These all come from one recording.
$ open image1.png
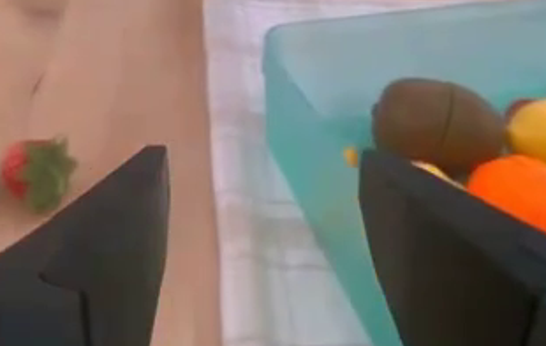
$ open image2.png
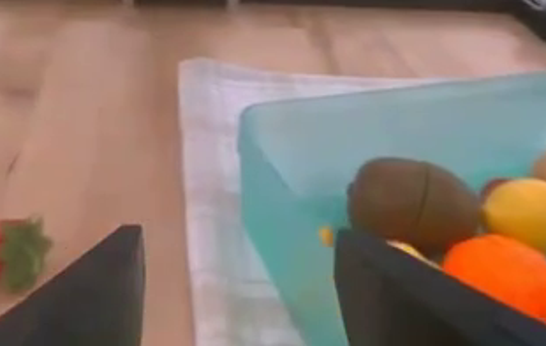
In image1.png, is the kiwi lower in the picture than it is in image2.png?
no
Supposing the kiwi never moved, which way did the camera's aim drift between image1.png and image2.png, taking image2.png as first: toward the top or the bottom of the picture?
the bottom
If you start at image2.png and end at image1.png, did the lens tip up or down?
down
